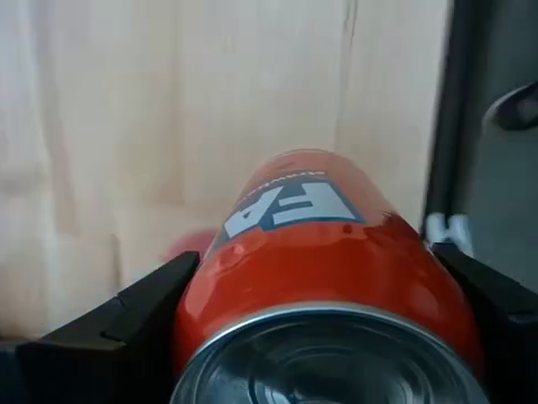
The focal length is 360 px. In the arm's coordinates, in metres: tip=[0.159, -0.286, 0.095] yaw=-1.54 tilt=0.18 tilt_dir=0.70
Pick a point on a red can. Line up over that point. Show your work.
Red can: at (324, 269)
Spot straight below the gripper: (292, 268)
Offset right in the picture ~ 0.006 m
Offset up in the picture ~ 0.020 m
Picture right, in the arm's axes = (cos(yaw), sin(yaw)) = (cos(-1.54), sin(-1.54)) = (0.031, -1.000)
Picture up, in the arm's axes = (-sin(yaw), cos(yaw)) = (1.000, 0.031)
Move = offset right * picture right + offset up * picture up = 0.006 * (0.031, -1.000) + 0.020 * (1.000, 0.031) = (0.020, -0.005) m
Target = tip + move = (0.159, -0.286) + (0.020, -0.005) = (0.179, -0.291) m
Distance to move = sqrt(0.020**2 + (-0.005)**2) = 0.021 m
Lined up already (within 0.02 m)? 0.021 >= 0.02, so no
